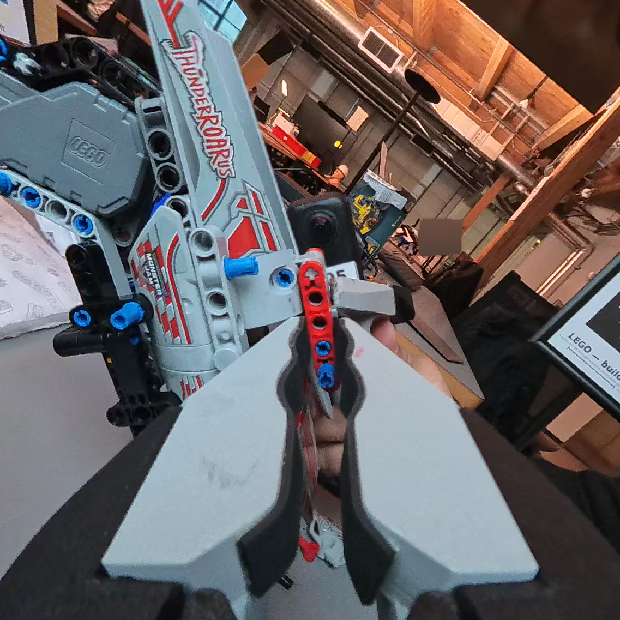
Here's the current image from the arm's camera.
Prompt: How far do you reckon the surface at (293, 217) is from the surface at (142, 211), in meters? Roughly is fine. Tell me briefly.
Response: Going straight from the surface at (293, 217) to the surface at (142, 211) covers 0.17 meters.

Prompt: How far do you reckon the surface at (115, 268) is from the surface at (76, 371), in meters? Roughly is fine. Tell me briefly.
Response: Going straight from the surface at (115, 268) to the surface at (76, 371) covers 0.15 meters.

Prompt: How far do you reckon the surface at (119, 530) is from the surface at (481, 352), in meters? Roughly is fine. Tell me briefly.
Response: Going straight from the surface at (119, 530) to the surface at (481, 352) covers 1.30 meters.

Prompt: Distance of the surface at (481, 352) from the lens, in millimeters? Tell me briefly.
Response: The surface at (481, 352) has a depth from the camera of 1245 millimeters.

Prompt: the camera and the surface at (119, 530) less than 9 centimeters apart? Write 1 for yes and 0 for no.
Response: 1

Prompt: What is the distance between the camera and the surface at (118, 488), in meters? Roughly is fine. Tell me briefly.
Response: The z-distance from the camera to the surface at (118, 488) is 0.07 meters.

